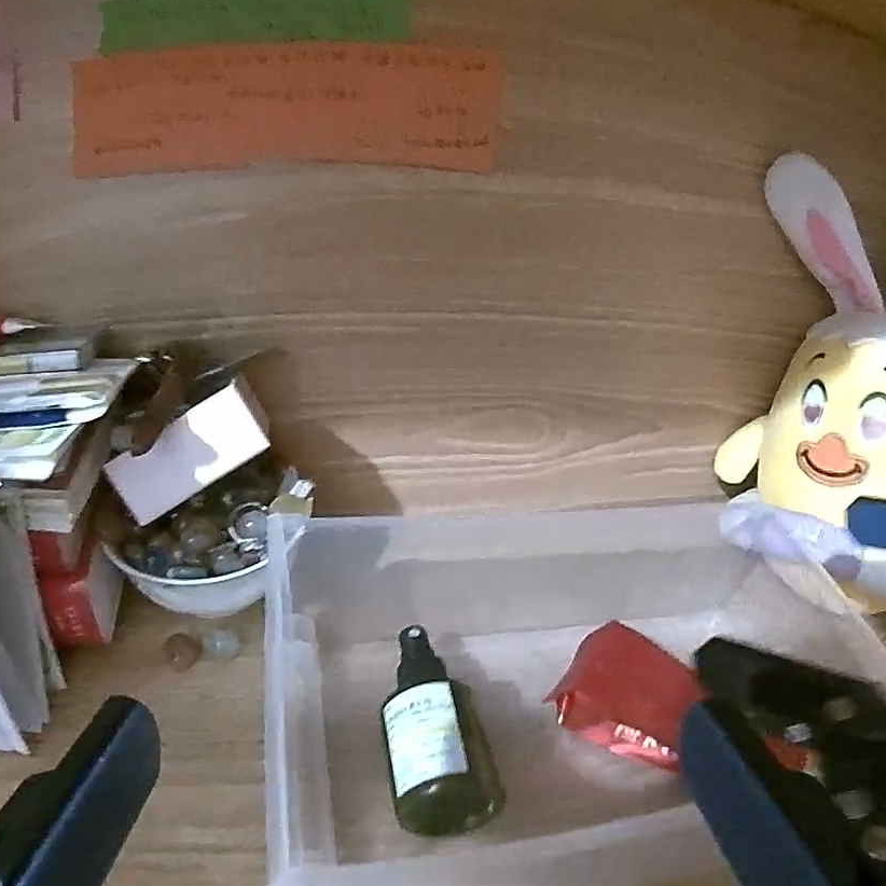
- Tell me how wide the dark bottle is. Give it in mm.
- 37 millimeters
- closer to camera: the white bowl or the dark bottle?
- the dark bottle
